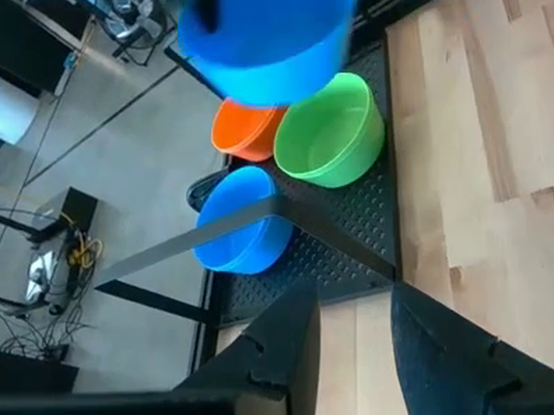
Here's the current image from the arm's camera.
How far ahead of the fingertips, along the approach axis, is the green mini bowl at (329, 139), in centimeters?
40.5 cm

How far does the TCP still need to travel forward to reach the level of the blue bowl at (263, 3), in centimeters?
26.2 cm

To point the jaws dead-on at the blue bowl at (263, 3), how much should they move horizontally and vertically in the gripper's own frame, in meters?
Left by 0.049 m and up by 0.093 m

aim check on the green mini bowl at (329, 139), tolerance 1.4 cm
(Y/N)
N

